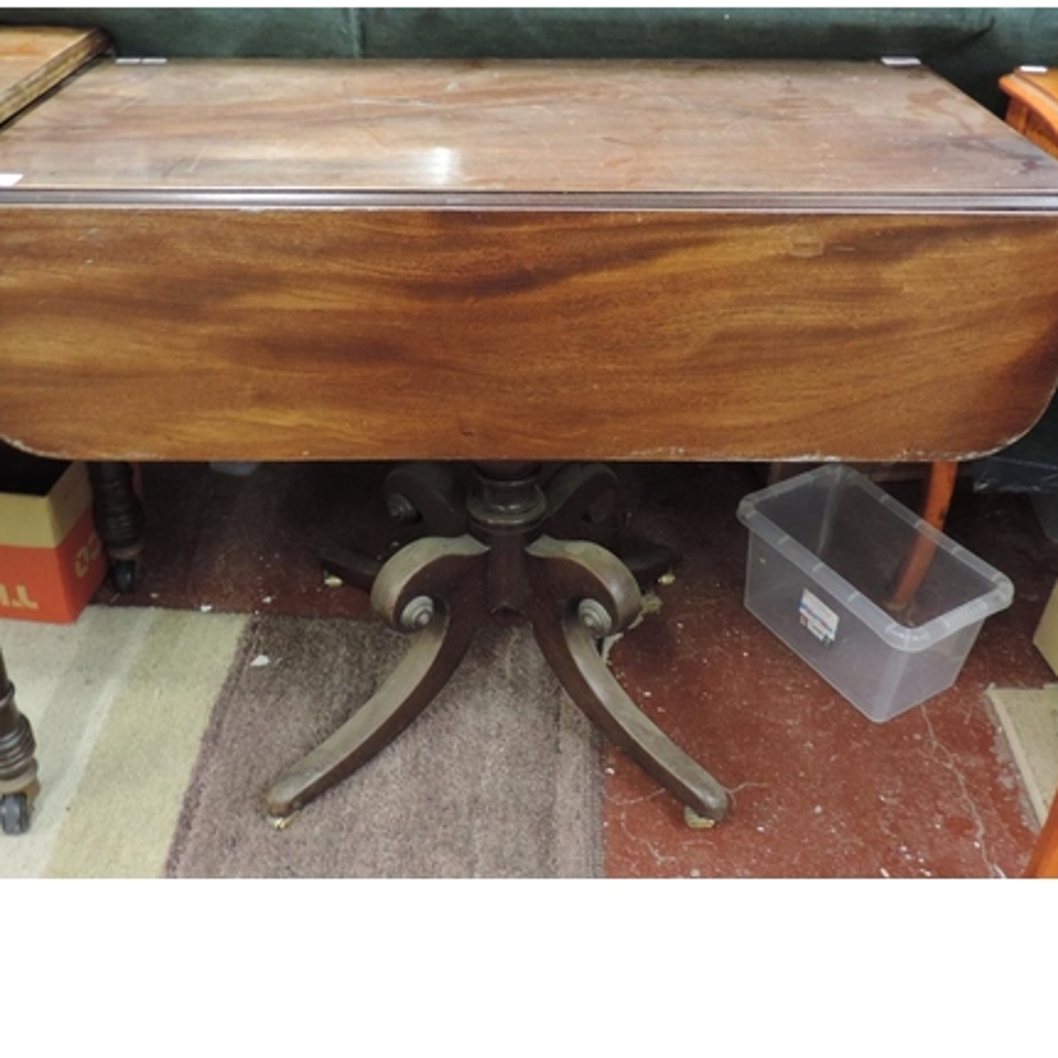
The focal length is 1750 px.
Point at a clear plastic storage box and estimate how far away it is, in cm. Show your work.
Location: (865, 587)
Opposite edges: (747, 497), (961, 666)
Apparent size = sqrt((961 - 747)**2 + (666 - 497)**2) = 273 px
Real size ~ 28.6 cm
Distance from the camera = focal length * real size / apparent size = 1750 * 28.6 / 273 = 183.3 cm
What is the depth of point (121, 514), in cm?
186.9
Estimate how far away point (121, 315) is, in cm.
142.0
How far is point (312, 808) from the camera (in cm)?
166.5
